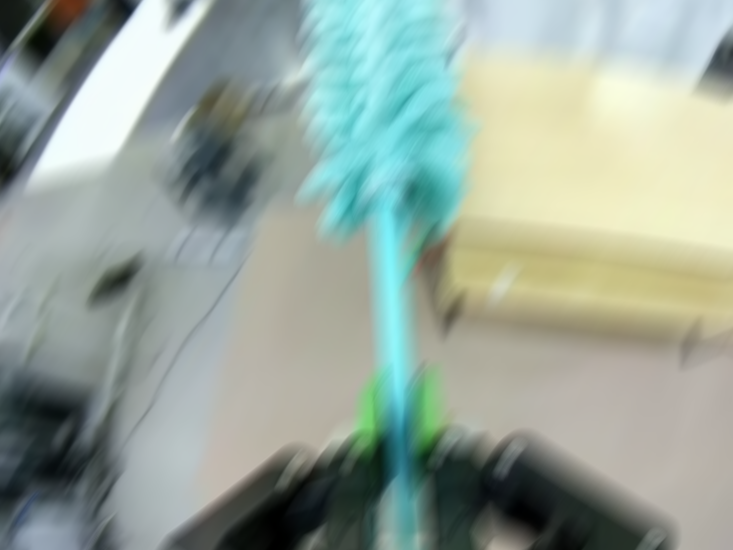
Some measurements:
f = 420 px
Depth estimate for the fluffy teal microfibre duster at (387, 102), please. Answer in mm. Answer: Roughly 131 mm.
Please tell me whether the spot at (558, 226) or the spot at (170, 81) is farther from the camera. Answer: Probably the spot at (170, 81).
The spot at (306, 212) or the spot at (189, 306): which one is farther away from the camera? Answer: The more distant is the spot at (189, 306).
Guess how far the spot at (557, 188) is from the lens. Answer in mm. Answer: Estimated at 297 mm.
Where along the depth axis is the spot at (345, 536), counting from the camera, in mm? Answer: It's roughly 81 mm from the lens.
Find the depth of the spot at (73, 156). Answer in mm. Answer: Somewhere near 1130 mm.
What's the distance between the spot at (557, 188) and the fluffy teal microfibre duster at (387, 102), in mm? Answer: That's roughly 217 mm.
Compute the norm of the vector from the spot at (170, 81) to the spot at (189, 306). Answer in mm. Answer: 1887 mm or so.
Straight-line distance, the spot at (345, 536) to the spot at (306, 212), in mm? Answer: Best guess: 718 mm.
